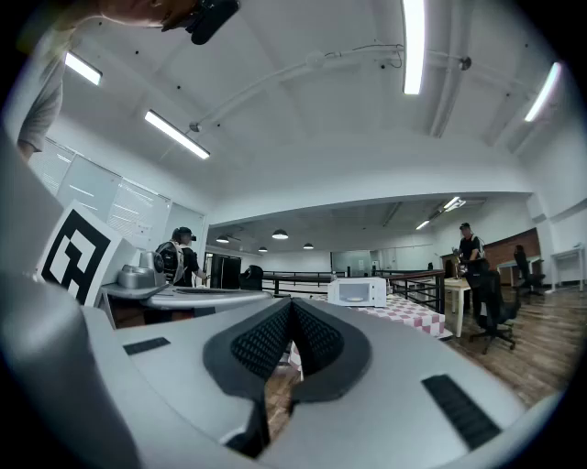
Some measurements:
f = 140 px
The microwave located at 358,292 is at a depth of 121 cm.
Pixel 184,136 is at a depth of 149 cm.
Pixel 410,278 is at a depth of 151 cm.
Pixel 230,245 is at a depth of 601 cm.
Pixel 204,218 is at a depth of 315 cm.
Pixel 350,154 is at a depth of 229 cm.
